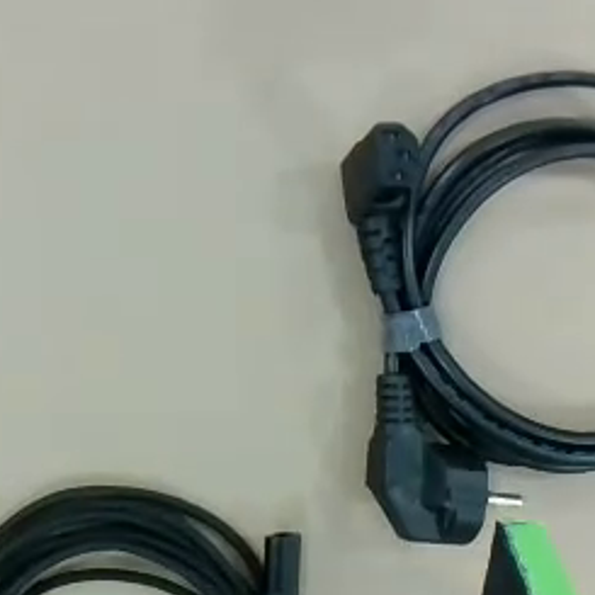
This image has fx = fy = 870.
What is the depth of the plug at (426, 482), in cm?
31.1
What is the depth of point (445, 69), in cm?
30.4
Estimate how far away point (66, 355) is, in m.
0.313
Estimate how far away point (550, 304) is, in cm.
31.5
